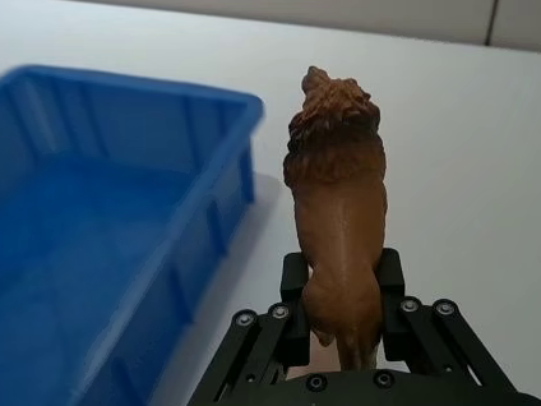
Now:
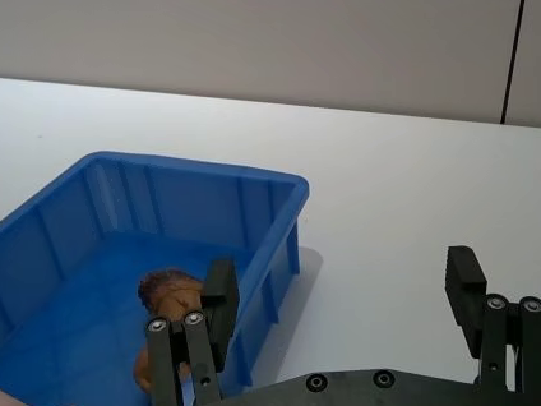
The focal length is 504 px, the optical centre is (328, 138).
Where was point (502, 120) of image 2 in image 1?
[487, 41]
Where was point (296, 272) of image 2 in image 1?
[250, 200]
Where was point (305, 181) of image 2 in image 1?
[259, 100]
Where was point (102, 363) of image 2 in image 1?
[30, 298]
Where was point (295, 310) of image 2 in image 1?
[248, 242]
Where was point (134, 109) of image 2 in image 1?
[85, 23]
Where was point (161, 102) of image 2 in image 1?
[115, 16]
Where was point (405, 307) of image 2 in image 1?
hidden
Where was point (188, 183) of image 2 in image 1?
[129, 101]
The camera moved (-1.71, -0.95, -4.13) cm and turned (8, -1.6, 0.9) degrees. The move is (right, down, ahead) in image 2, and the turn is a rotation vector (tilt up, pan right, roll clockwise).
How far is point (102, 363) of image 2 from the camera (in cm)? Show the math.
Same point in image 1: (30, 298)
Lens distortion: small
Corrected for the turn = (30, 298) rotated by (-8, 1.6, -0.9) degrees = (36, 381)
Shift in x = 36 - 102 = -66 px
Pixels from centre = 36 - 328 = -292 px
Depth = (focal length * move right - pixels from centre * move ahead) / shift = (504 * (-1.71) - (-292) * (-4.13)) / (-66) = (-861.84 - 1205.96) / (-66) = -2067.8 / (-66) = 31.3 cm
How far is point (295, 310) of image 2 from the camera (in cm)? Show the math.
Same point in image 1: (248, 242)
Lens distortion: small
Corrected for the turn = (248, 242) rotated by (-8, 1.6, -0.9) degrees = (262, 319)
Shift in x = 262 - 295 = -33 px
Pixels from centre = 262 - 328 = -66 px
Depth = (focal length * move right - pixels from centre * move ahead) / shift = (504 * (-1.71) - (-66) * (-4.13)) / (-33) = (-861.84 - 272.58) / (-33) = -1134.42 / (-33) = 34.4 cm
